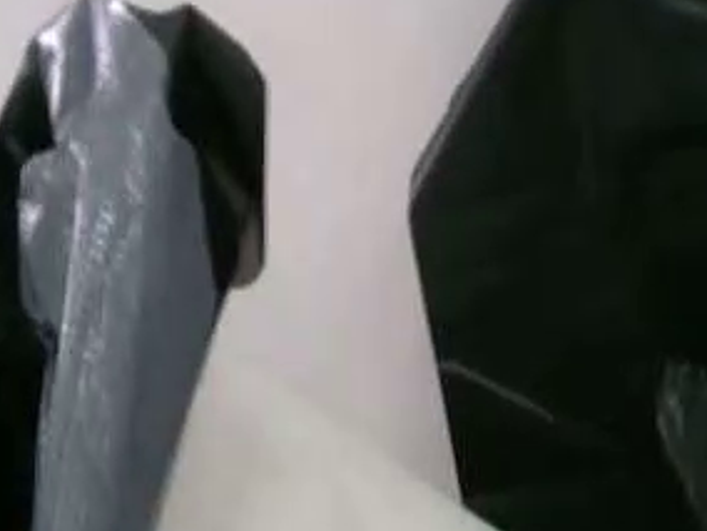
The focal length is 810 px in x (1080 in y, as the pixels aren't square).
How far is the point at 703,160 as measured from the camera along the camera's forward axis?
38.5 centimetres

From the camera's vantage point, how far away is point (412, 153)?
0.487 m

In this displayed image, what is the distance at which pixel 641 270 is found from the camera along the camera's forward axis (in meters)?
0.405

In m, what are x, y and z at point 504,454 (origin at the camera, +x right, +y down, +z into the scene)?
(0.079, 0.077, 0.445)

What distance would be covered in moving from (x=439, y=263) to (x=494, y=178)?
4.2 cm

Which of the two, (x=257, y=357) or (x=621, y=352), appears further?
(x=257, y=357)

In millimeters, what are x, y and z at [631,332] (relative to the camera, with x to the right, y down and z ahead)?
(131, 26, 414)

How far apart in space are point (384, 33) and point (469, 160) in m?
0.092

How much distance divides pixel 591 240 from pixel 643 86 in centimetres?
5.7

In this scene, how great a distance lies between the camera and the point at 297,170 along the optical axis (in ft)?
1.750

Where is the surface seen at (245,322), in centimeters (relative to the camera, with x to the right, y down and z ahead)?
(-8.1, 3.2, 59.2)

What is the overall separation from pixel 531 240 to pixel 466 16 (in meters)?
0.099

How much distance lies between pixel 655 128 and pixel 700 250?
0.046 metres

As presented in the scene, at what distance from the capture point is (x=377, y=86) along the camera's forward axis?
48.9 centimetres

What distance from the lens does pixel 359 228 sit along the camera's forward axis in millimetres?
519

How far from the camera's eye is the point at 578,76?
1.303 feet

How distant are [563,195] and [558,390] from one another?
0.247ft

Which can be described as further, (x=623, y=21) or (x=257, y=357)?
(x=257, y=357)

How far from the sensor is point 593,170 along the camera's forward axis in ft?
1.325

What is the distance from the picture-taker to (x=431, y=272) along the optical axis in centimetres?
43.2
